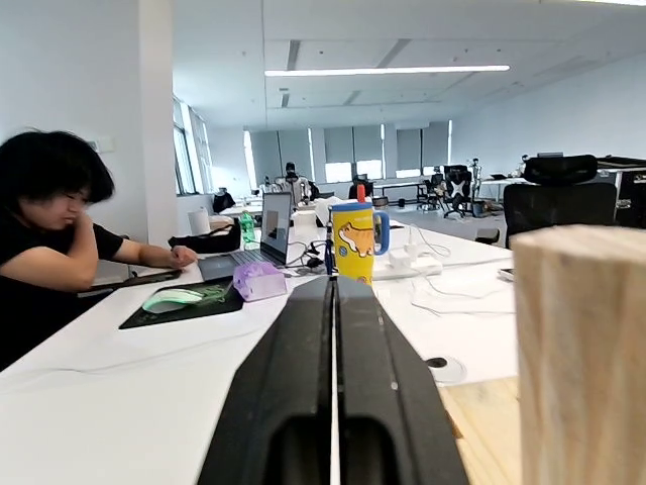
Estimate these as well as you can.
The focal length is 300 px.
Next, the distance between the surface at (85, 337) and the surface at (509, 216).
A: 34.6 in B: 68.5 in
B
Next, the distance between the surface at (19, 466) and the surface at (482, 269).
A: 34.5 in B: 154.1 in C: 325.7 in D: 72.9 in
A
Next, the distance between the surface at (617, 388) and the surface at (343, 335).
A: 3.5 in B: 0.8 in C: 1.7 in
A
How far does the camera sit from the surface at (482, 269)?
A: 30.8 in B: 56.9 in
A
Which is nearer in depth, the surface at (617, 388) or the surface at (343, 335)?
A: the surface at (343, 335) B: the surface at (617, 388)
A
Tell me how far into the scene the surface at (19, 466) sits, measured from the camera.
A: 18.4 in B: 11.6 in
B
What's the front-to-back distance from the surface at (253, 278) to the surface at (509, 216), relative to the camera?
A: 33.6 in B: 17.1 in
A
Estimate depth: the surface at (85, 337).
A: 23.3 in B: 14.5 in
A
